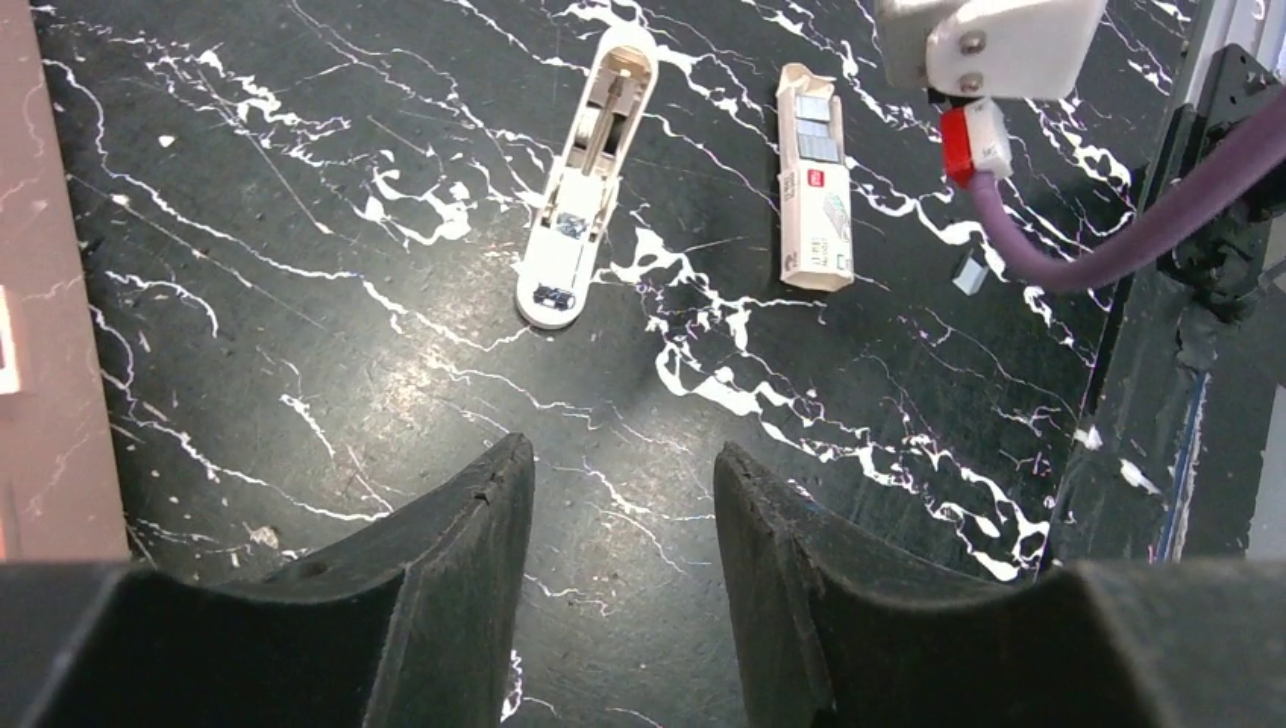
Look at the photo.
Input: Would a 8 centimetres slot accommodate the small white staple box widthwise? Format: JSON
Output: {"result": true}
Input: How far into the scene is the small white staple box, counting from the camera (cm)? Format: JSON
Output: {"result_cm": 31.7}
